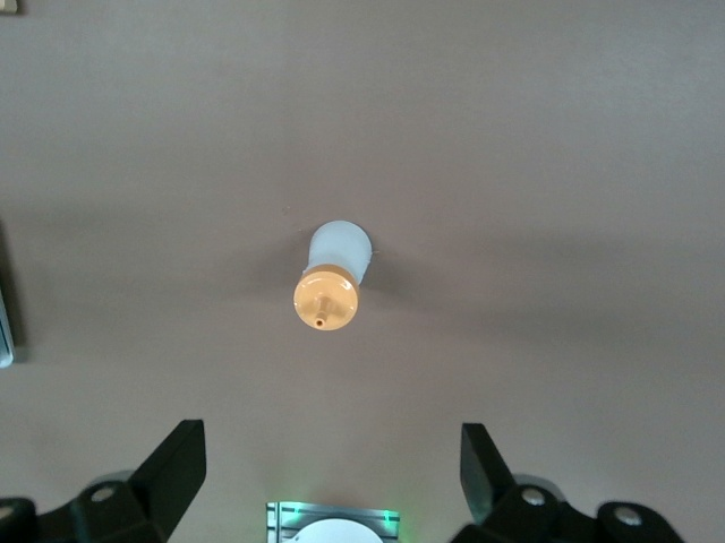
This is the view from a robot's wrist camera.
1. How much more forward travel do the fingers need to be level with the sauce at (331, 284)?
About 19.6 cm.
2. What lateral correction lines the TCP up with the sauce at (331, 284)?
1.5 cm left.
